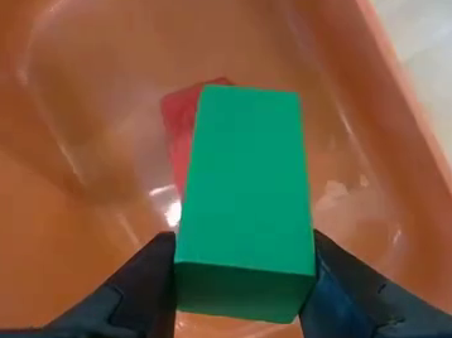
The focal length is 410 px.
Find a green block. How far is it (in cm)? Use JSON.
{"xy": [246, 249], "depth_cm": 8.9}
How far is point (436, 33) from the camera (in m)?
0.153
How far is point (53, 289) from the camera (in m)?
0.149
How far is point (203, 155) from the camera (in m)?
0.105
